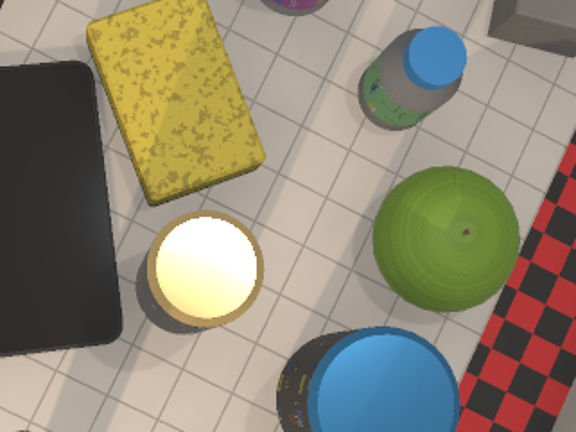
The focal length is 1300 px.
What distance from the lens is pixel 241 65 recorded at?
0.732 meters

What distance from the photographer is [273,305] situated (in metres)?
0.719

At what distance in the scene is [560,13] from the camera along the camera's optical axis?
0.708 meters

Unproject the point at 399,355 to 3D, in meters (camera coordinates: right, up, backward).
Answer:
(0.053, -0.066, -0.614)

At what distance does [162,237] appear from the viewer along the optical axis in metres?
0.581

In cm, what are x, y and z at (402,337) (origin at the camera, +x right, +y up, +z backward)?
(5.4, -5.8, -61.5)

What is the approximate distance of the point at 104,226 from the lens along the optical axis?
701 millimetres

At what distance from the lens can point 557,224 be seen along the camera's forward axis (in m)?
1.560

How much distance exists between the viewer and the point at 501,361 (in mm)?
1530

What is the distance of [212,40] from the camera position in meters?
0.696

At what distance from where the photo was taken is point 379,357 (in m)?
0.612
